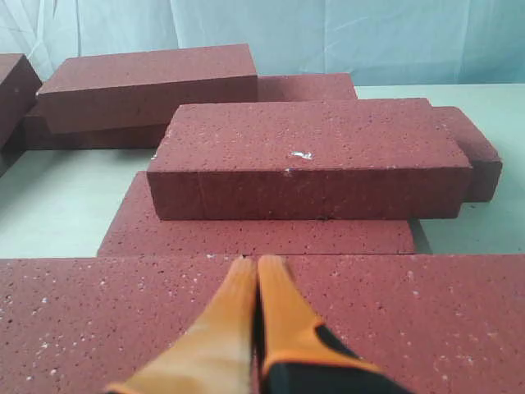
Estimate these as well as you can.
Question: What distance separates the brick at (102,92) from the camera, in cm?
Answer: That's 43.6 cm.

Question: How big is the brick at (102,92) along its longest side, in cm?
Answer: 23.2 cm or so.

